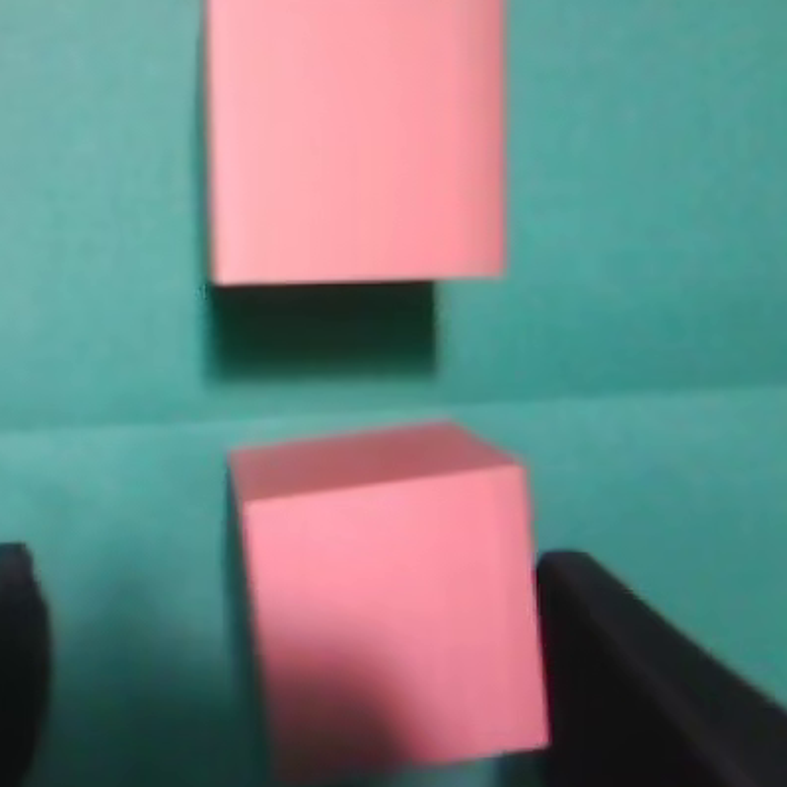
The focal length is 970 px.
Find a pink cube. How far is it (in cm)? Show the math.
Position in the image: (385, 539)
Endpoints: (253, 619), (533, 581)
Size in the image = sqrt((533 - 253)^2 + (619 - 581)^2) = 283 px
Actual size: about 2.9 cm
Depth = focal length * actual size / size in the image = 970 * 2.9 / 283 = 9.9 cm
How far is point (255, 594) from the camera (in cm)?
9.7
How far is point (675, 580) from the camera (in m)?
0.133
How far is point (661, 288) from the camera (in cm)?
13.0
